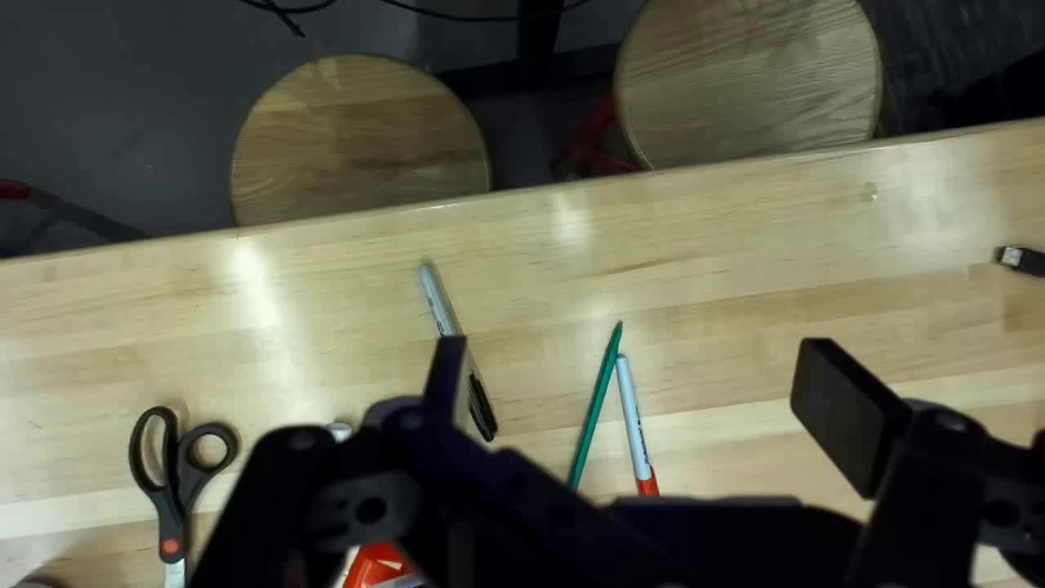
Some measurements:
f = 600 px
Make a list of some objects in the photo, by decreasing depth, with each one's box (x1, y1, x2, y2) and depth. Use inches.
red plastic object: [551, 94, 639, 177]; 44.2 in
round wooden stool: [230, 56, 491, 225]; 32.3 in
round wooden stool: [615, 0, 881, 168]; 30.7 in
black handled scissors: [129, 406, 238, 588]; 17.3 in
green pencil: [568, 322, 623, 492]; 17.2 in
white and red marker: [616, 354, 660, 497]; 17.2 in

